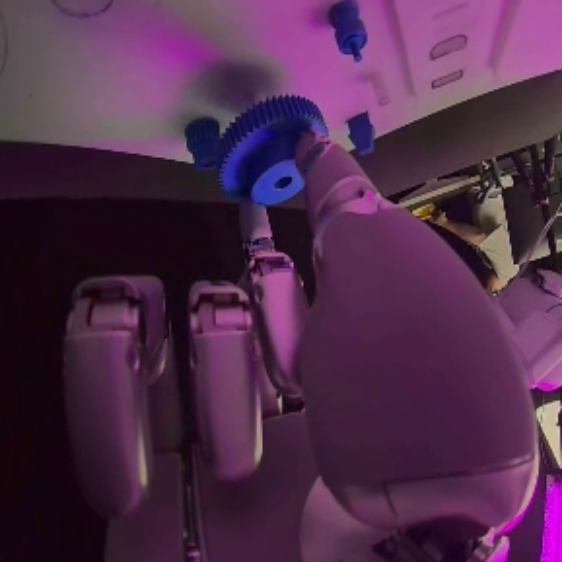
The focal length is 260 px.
### From the camera's point of view, is the spot at pixel (111, 111) or the blue peg at (347, 24) farther away?
the spot at pixel (111, 111)

### From the camera's point of view, is the spot at pixel (117, 26) or the spot at pixel (415, 119) farther away?
the spot at pixel (415, 119)

### From the camera's point of view, is the spot at pixel (160, 135) or the spot at pixel (125, 100) farther away?
the spot at pixel (160, 135)

### From the camera's point of view, is the spot at pixel (489, 181) or the spot at pixel (234, 88) farther away?
the spot at pixel (489, 181)

### Can you estimate how far the blue peg at (347, 24) is from the spot at pixel (125, 100)? Use centimeters.
10.6 centimetres

### How far apart, point to point, are the spot at pixel (489, 181) and the spot at pixel (415, 119)? Use centimeters.
127.3 centimetres

